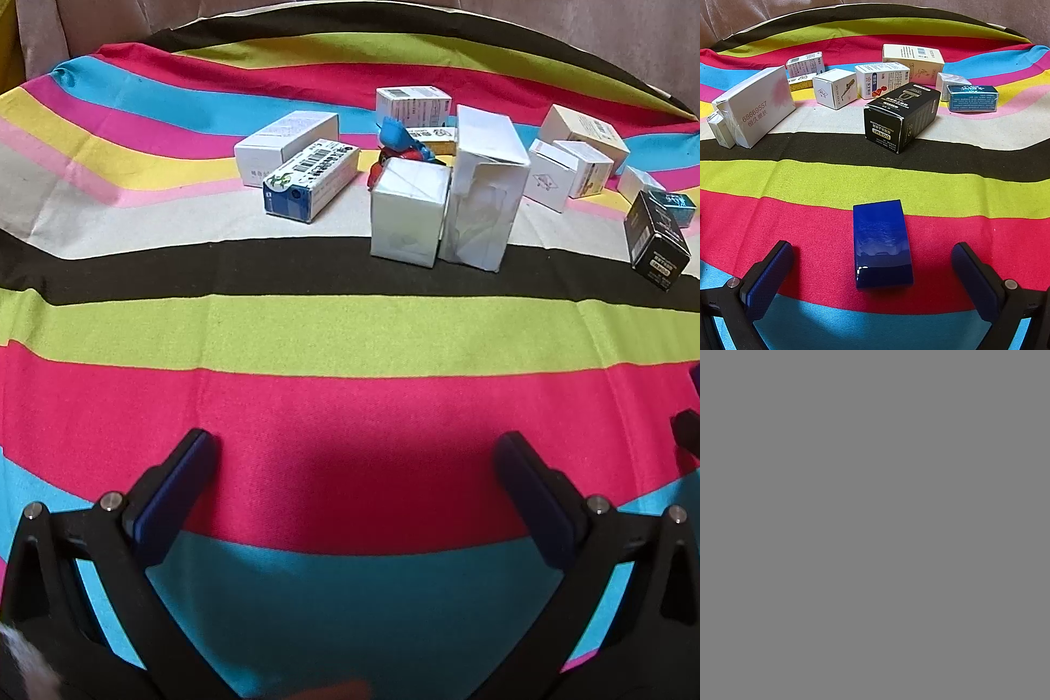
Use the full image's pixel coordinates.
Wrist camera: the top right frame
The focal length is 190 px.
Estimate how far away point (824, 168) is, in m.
0.157
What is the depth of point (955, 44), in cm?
26.7
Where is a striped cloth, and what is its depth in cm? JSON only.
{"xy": [845, 187], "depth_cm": 14.5}
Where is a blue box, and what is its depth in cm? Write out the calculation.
Pixel: (882, 242)
Opposite edges: (853, 246), (908, 241)
Size in pixels = √((908 − 853)² + (246 − 241)²) = 55 px
True size ≈ 2.8 cm
Depth = focal length × true size / size in pixels = 190 × 2.8 / 55 = 9.7 cm
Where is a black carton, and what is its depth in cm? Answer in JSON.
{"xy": [900, 113], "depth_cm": 14.3}
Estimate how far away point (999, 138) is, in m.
0.183
